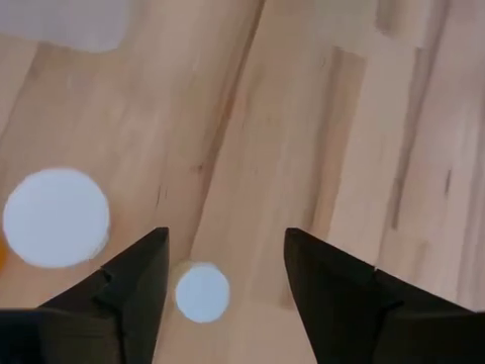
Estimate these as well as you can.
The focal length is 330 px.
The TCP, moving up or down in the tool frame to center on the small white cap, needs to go 4.6cm down.
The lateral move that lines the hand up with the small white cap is 1.0cm left.
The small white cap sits 15.3cm from the camera.
